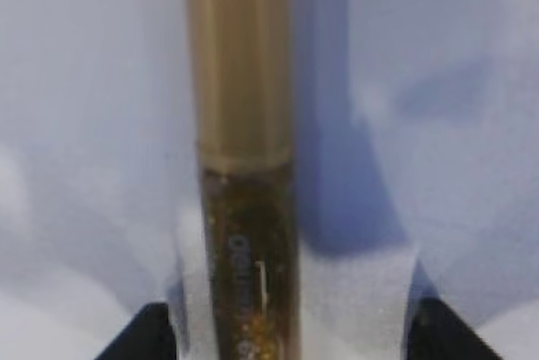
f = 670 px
[INFO] required end effector move to reach the glue tube @ (246, 221) (centimetres; positive means left and down and forward): [0.6, -2.8, -1.4]
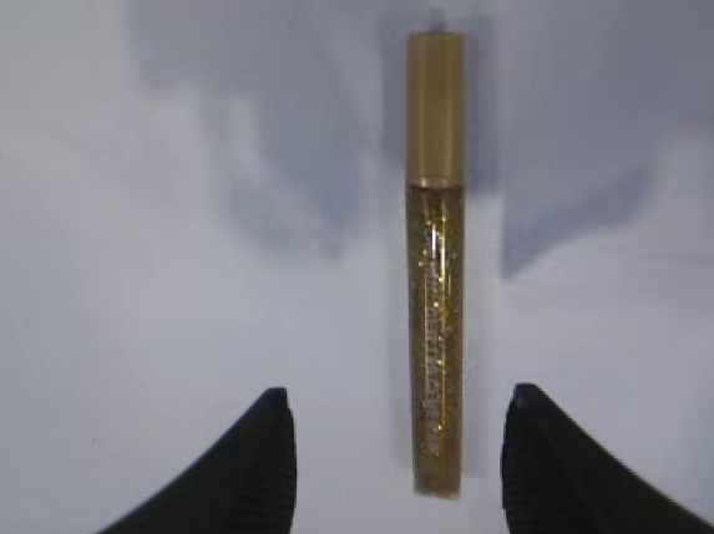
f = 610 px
[INFO] required end effector move to reach the tube (centimetres; count left and down and forward as positive): [-1.0, -1.5, 3.7]
